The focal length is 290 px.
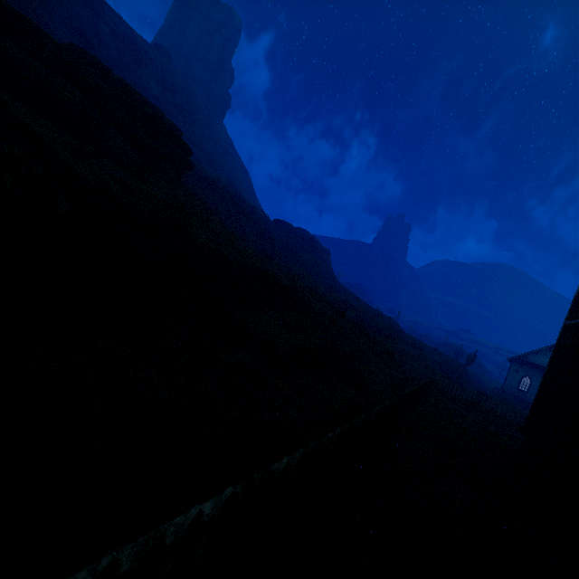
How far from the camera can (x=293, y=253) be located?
128ft

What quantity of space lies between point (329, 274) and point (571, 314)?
32134 mm

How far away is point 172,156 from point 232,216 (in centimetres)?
1361

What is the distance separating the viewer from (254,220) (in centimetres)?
3450

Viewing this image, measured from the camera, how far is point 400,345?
86.8 feet

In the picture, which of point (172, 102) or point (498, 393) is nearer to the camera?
point (498, 393)

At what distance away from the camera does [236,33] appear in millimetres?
64938

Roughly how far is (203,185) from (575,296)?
28.1 m

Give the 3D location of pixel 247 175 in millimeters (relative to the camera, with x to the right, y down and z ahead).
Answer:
(-9963, -27104, 68562)

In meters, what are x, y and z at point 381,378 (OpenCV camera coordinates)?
(4.38, 4.25, 13.80)

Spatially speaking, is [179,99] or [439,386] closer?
[439,386]

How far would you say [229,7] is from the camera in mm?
63750

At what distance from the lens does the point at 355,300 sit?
132 feet

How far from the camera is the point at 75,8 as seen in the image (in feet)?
94.9

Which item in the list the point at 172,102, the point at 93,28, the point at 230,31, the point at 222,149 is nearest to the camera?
the point at 93,28

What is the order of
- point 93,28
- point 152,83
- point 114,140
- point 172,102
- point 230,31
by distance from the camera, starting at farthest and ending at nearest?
point 230,31
point 172,102
point 152,83
point 93,28
point 114,140

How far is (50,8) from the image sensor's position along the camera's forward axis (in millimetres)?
24828

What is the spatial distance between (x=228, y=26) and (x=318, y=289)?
69.1m

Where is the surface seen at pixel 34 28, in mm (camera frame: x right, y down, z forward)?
(-8659, -8875, 9844)

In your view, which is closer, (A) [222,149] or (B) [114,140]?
(B) [114,140]

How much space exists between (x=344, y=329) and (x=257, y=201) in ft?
177

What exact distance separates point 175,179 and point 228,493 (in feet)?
55.2

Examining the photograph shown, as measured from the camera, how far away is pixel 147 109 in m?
15.3
